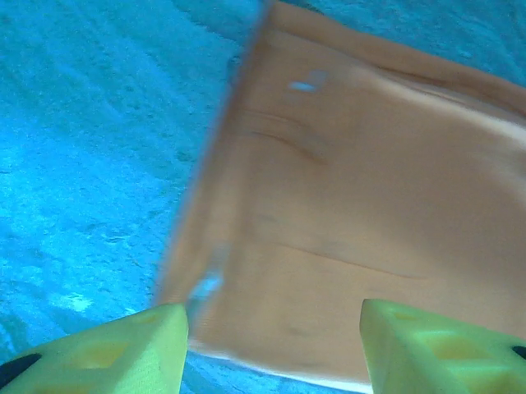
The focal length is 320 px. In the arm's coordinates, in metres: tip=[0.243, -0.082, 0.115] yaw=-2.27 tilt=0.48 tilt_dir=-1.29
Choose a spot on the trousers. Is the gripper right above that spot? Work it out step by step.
Trousers: at (353, 206)
Going straight down, the gripper lands at: (223, 248)
Gap right in the image ≈ 0.085 m
Gap up in the image ≈ 0.023 m
Image right, in the arm's axes = (cos(yaw), sin(yaw)) = (cos(-2.27), sin(-2.27)) = (-0.644, -0.765)
Image up, in the arm's axes = (-sin(yaw), cos(yaw)) = (0.765, -0.644)
Move = gap right · image right + gap up · image up = 0.085 · (-0.644, -0.765) + 0.023 · (0.765, -0.644) = (-0.037, -0.080) m
Goal = tip + move = (0.243, -0.082) + (-0.037, -0.080) = (0.206, -0.162) m
Length of the move = √((-0.037)² + (-0.080)²) = 0.088 m
Lined up (within 0.02 m)? 0.088 ≥ 0.02, so no
